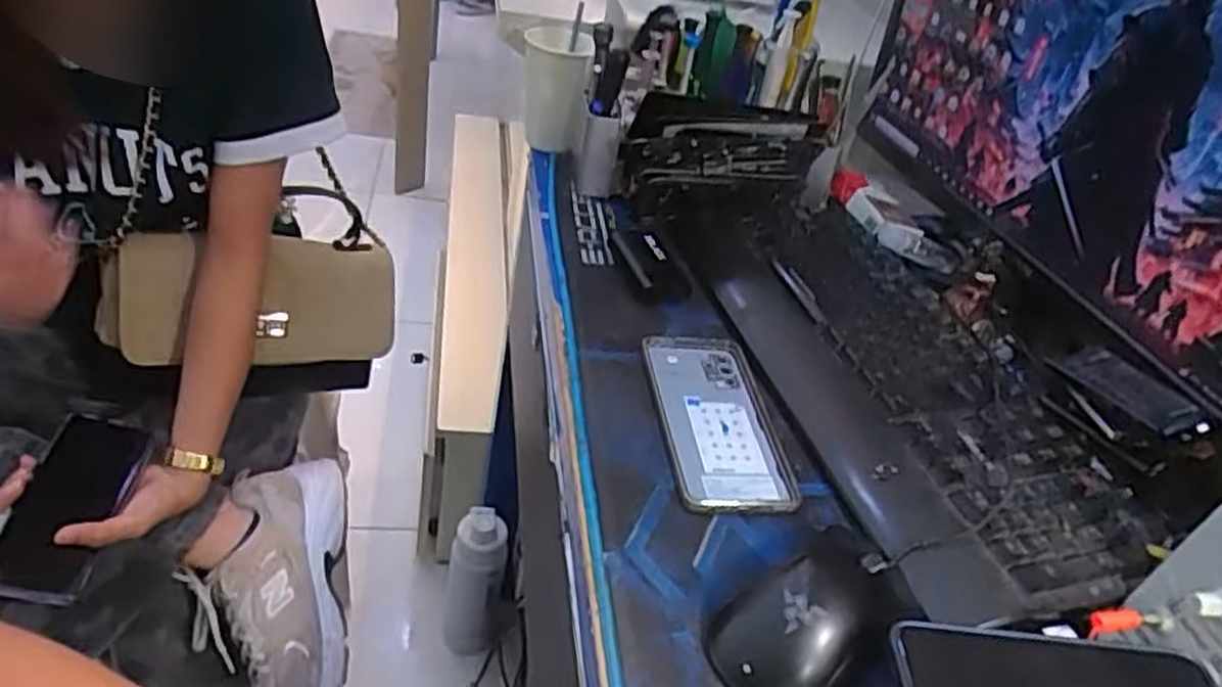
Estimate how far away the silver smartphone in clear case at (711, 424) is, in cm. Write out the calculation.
Endpoints: (698, 337), (743, 512)
Physical size ≈ 12.4 cm
Size in pixels = √((743 − 698)² + (512 − 337)²) = 181 px
Focal length ≈ 810 px
Depth = focal length × physical size / size in pixels = 810 × 12.4 / 181 = 55.5 cm
